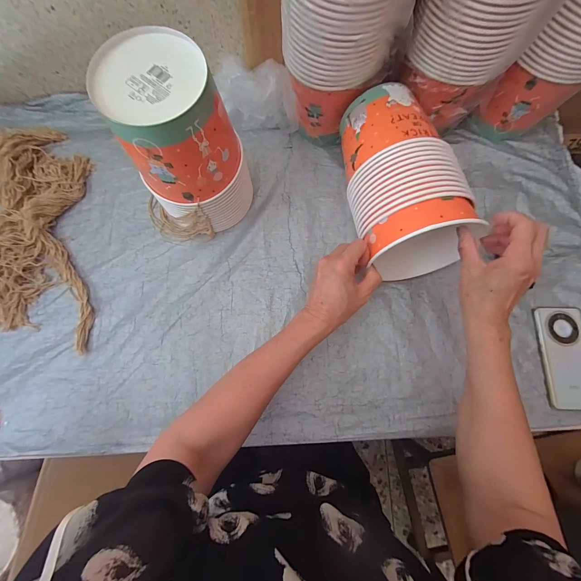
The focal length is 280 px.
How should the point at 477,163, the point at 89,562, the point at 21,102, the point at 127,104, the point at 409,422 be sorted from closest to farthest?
the point at 89,562, the point at 127,104, the point at 409,422, the point at 477,163, the point at 21,102

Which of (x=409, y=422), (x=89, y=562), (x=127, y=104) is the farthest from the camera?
(x=409, y=422)

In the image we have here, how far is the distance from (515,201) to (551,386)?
32.9 centimetres

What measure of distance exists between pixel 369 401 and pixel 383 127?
0.42 metres

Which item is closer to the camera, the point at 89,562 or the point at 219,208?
the point at 89,562

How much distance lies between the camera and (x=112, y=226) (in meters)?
0.52

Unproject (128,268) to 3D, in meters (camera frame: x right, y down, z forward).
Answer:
(-0.294, -0.039, 0.502)

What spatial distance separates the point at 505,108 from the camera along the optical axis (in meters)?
0.49

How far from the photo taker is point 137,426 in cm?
44.2

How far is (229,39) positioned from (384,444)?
120.8 cm

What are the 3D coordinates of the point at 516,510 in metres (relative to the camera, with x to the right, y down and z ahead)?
(0.249, 0.242, 0.305)

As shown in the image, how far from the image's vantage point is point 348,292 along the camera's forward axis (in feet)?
1.20

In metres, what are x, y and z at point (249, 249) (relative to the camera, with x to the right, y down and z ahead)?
(-0.075, -0.074, 0.505)

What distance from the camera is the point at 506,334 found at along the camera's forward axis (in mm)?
335

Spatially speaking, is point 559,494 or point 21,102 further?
point 21,102

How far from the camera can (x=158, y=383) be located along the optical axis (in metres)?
0.46

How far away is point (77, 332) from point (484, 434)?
0.62 m

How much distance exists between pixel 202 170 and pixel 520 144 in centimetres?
60.3

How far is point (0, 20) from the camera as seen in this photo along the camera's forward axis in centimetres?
48.4

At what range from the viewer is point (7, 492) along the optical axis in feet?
1.96

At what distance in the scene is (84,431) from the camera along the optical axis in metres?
0.43

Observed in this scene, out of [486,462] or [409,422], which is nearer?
[486,462]

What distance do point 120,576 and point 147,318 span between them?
352 mm
